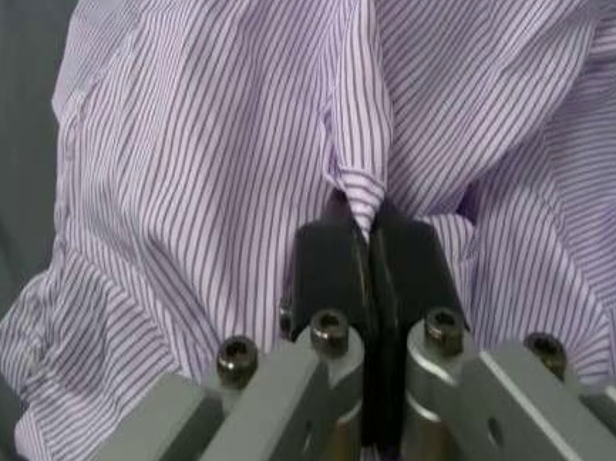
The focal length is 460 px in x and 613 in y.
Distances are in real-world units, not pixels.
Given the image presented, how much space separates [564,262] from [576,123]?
0.041 metres

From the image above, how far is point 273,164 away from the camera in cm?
15.1

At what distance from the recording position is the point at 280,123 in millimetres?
153

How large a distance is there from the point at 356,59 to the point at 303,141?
27mm

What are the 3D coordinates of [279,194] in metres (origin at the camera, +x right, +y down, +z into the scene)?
(-0.009, -0.009, 0.149)

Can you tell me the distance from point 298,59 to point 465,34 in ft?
0.183

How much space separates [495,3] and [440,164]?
0.045m

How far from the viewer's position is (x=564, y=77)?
0.154 metres

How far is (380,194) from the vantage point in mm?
134

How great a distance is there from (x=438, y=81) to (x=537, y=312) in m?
0.066

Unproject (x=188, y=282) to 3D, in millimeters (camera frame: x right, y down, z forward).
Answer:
(-38, 12, 146)

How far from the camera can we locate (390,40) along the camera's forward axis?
143mm

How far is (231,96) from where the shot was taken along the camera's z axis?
15.2 centimetres

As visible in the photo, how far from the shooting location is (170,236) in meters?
0.145

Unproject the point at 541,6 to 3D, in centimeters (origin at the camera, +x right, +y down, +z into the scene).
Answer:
(7.8, -5.6, 15.2)

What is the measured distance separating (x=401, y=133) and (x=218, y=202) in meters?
0.061

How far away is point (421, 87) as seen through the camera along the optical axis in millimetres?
149

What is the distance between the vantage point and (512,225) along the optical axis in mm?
159
